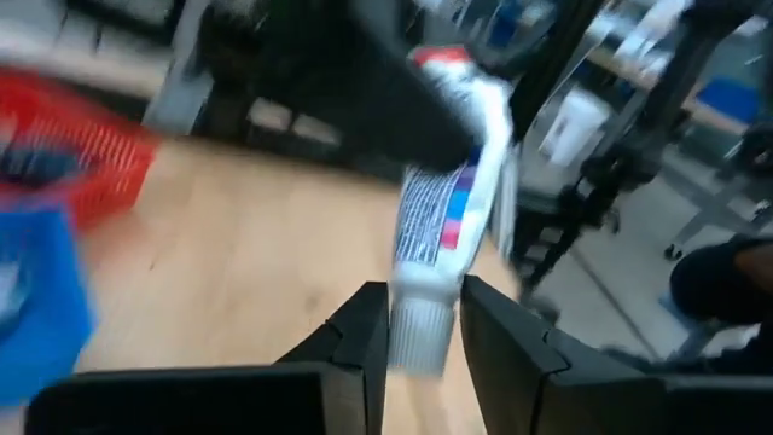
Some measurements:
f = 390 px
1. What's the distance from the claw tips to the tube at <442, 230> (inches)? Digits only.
0.7
